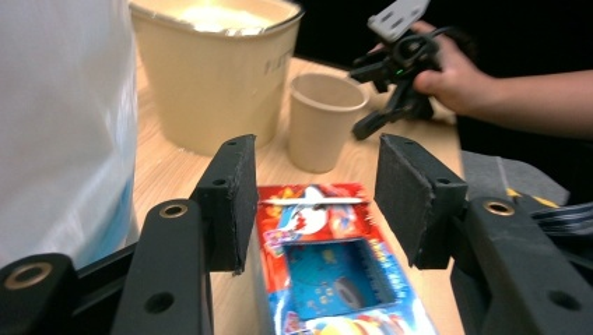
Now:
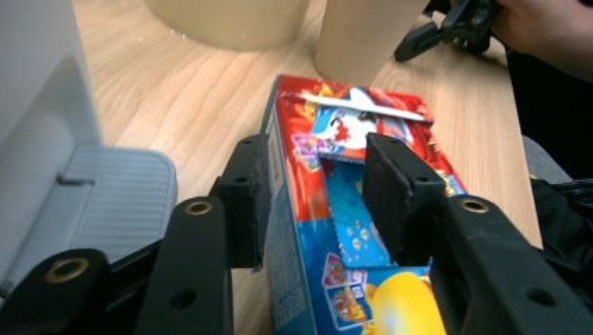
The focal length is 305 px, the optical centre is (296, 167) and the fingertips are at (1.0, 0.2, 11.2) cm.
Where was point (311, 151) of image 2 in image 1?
[277, 242]
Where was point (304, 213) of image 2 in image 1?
[272, 286]
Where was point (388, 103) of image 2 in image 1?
[333, 194]
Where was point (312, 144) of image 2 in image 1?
[278, 236]
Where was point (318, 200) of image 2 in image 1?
[282, 276]
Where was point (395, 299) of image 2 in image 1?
out of view
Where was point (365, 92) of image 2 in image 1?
[317, 188]
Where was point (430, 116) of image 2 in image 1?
[366, 198]
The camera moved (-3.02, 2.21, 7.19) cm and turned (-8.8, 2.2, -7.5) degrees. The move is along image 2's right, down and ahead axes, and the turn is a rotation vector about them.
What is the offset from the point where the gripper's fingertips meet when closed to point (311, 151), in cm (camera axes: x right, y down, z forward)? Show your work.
Match in image 1: (277, 242)
Lens distortion: small
Without the rotation = (277, 242) rotated by (8.8, -2.2, 7.5) degrees = (259, 190)
Disparity in x = 259 - 311 = -52 px
Pixels from centre = 259 - 296 = -37 px
Depth = (focal length * move right - pixels from centre * move ahead) / disparity = (305 * (-3.02) - (-37) * 7.19) / (-52) = (-921.1 - (-266.03)) / (-52) = -655.07 / (-52) = 12.6 cm
Right of the camera = (x - centre x) * depth / focal length = (311 - 296) * 12.6 / 305 = 0.6 cm
Down from the camera = (y - centre y) * depth / focal length = (151 - 167) * 12.6 / 305 = -0.7 cm
From the fingertips = (right, down, depth) - fingertips = (0.6, -0.7, 12.6) - (1.0, 0.2, 11.2) = (-0.4, -0.9, 1.4) cm
Between the fingers? no
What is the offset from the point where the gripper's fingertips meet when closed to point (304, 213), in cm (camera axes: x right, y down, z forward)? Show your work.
Match in image 1: (272, 286)
Lens distortion: small
Without the rotation = (272, 286) rotated by (8.8, -2.2, 7.5) degrees = (250, 231)
Disparity in x = 250 - 304 = -54 px
Pixels from centre = 250 - 296 = -46 px
Depth = (focal length * move right - pixels from centre * move ahead) / disparity = (305 * (-3.02) - (-46) * 7.19) / (-54) = (-921.1 - (-330.74)) / (-54) = -590.36 / (-54) = 10.9 cm
Right of the camera = (x - centre x) * depth / focal length = (304 - 296) * 10.9 / 305 = 0.3 cm
Down from the camera = (y - centre y) * depth / focal length = (213 - 167) * 10.9 / 305 = 1.6 cm
From the fingertips = (right, down, depth) - fingertips = (0.3, 1.6, 10.9) - (1.0, 0.2, 11.2) = (-0.7, 1.4, -0.3) cm
Between the fingers? maybe
